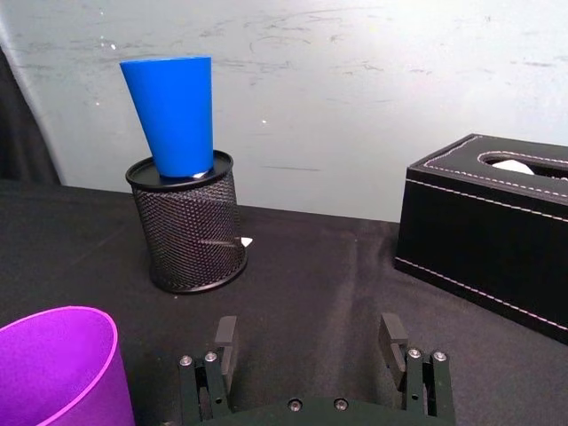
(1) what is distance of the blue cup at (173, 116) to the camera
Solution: 0.238 m
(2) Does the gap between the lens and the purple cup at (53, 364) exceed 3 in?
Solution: Yes
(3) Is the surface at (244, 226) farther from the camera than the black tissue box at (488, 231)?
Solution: Yes
